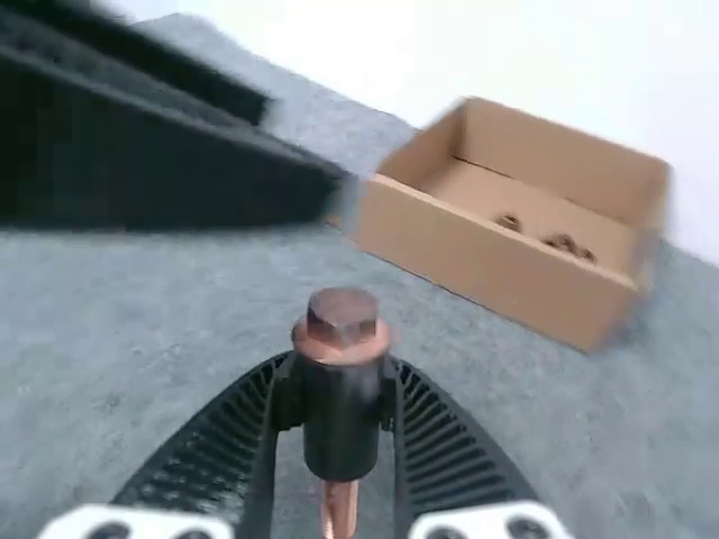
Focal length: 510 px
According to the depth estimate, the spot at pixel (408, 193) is 34.1 centimeters from the camera.
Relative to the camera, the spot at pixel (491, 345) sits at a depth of 34.1 centimeters.
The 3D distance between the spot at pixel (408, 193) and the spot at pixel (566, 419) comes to 17.3 centimeters.
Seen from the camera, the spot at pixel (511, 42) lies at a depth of 45.9 centimeters.
